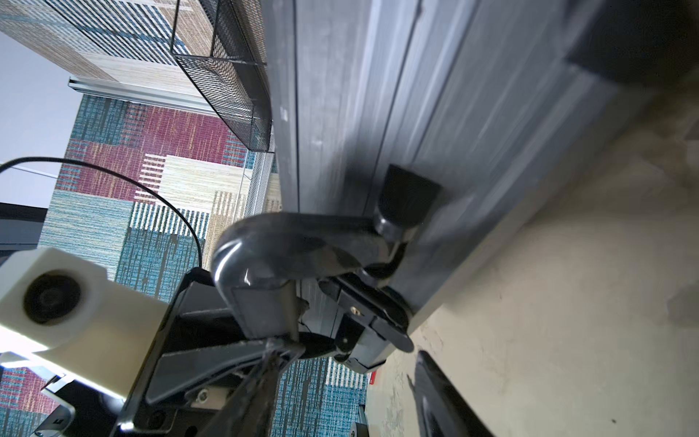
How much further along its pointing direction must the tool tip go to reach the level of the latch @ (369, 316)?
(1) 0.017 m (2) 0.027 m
2
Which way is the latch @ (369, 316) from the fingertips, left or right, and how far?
0.011 m to the right
